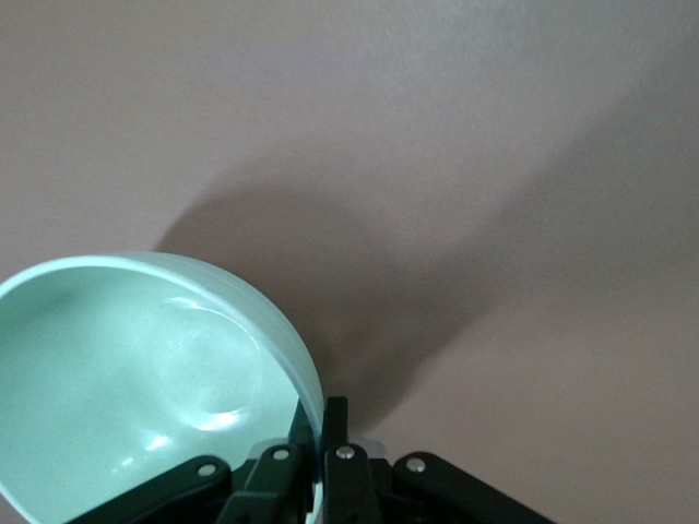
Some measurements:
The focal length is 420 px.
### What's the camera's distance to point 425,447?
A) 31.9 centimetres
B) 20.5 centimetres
B)

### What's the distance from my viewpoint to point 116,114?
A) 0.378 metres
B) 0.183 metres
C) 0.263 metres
B)

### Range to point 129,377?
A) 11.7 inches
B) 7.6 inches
B)

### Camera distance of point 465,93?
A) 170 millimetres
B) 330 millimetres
A)

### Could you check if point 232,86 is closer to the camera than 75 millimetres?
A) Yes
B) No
B)

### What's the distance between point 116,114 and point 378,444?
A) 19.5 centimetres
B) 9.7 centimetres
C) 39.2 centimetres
A)

